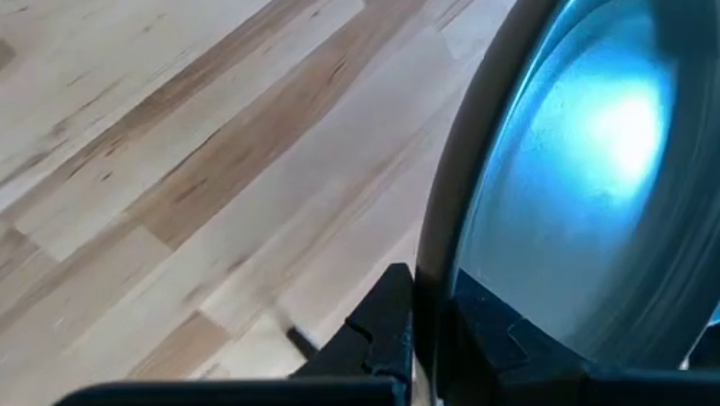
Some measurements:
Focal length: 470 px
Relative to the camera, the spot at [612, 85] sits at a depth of 14 centimetres.
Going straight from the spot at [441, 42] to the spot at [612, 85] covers 29 centimetres.
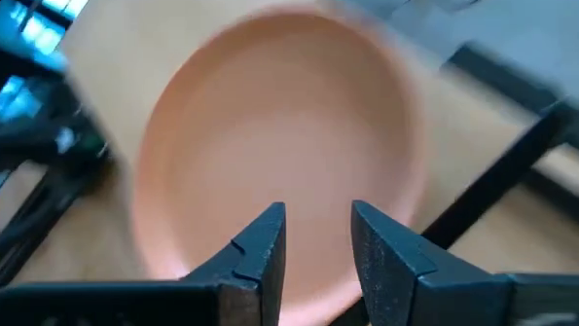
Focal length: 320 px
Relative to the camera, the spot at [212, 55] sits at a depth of 20 centimetres.
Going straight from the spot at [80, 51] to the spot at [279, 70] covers 26 centimetres.
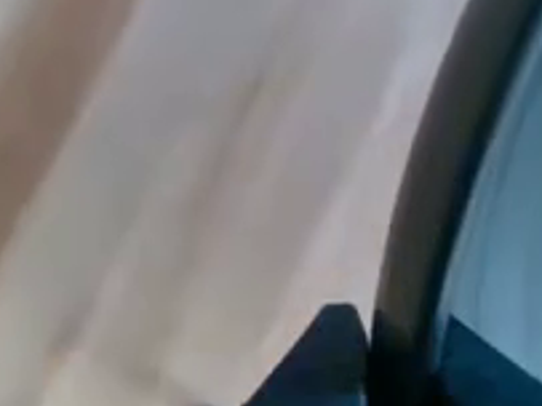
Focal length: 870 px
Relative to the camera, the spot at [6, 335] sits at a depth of 36 centimetres.
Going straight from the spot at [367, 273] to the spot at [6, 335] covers 18 centimetres.
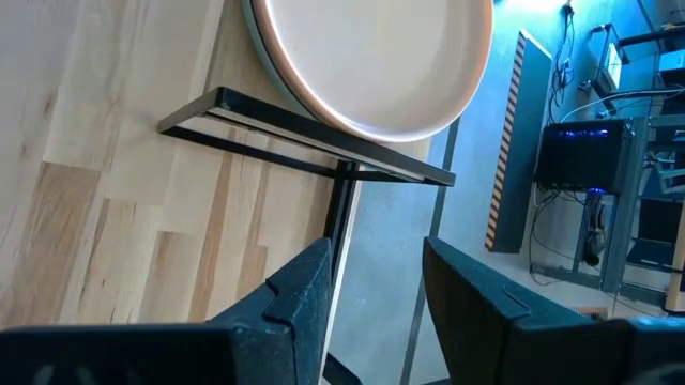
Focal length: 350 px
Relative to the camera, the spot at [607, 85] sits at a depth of 296 centimetres.
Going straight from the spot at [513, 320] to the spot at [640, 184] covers 307 centimetres.
